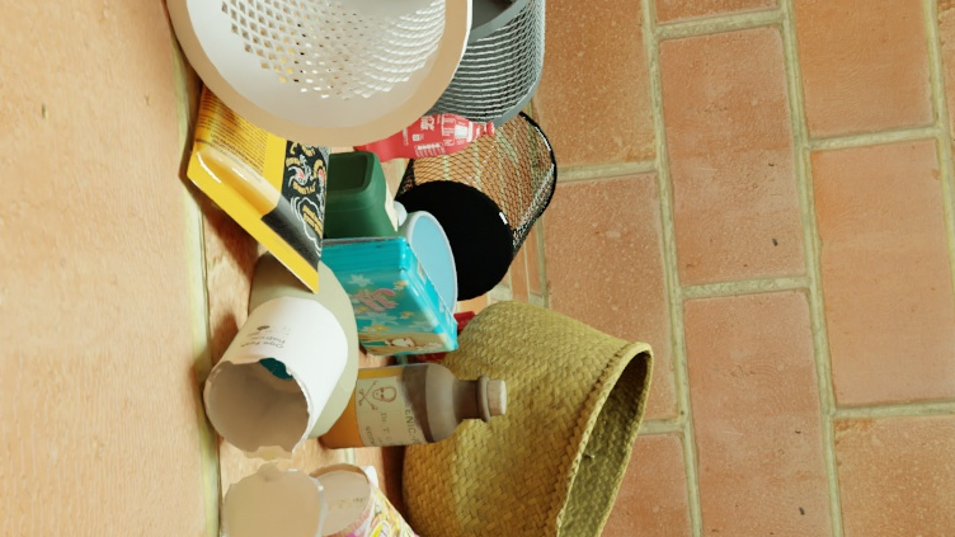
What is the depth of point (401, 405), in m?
0.95
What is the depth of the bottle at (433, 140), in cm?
118.9
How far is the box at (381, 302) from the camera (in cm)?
106.0
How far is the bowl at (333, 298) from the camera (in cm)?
90.1
